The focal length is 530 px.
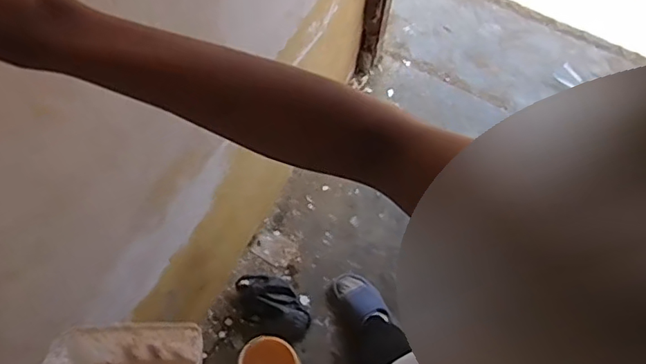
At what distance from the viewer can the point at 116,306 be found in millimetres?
961

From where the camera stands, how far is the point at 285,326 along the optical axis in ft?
5.012

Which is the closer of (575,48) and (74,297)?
(74,297)

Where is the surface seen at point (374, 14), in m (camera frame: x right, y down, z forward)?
(0.156, -0.504, 1.591)

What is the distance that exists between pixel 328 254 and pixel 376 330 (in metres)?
0.267

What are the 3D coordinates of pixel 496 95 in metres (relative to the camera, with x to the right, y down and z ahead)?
(0.625, -0.311, 1.901)

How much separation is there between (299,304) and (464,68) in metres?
1.062

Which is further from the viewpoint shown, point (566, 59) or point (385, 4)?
point (566, 59)

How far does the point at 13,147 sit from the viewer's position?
21.19 inches

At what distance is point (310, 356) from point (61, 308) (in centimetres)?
89.9

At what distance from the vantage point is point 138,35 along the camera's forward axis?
35.4cm

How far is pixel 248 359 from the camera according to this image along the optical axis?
135.8 centimetres

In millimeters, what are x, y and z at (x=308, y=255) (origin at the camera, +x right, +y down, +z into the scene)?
(-44, 226, 1632)

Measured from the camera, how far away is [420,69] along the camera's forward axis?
1.877 metres

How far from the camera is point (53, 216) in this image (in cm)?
64.7

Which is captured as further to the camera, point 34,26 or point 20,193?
point 20,193

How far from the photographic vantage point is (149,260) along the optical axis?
1011 millimetres

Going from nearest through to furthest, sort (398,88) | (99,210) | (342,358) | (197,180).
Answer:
1. (99,210)
2. (197,180)
3. (342,358)
4. (398,88)

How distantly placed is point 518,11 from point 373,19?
29.80 inches

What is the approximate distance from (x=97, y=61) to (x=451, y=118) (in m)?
1.612

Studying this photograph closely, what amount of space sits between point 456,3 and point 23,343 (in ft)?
6.031

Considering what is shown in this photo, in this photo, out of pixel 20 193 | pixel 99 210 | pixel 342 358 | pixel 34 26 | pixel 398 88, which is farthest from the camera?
pixel 398 88

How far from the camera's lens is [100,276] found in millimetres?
850
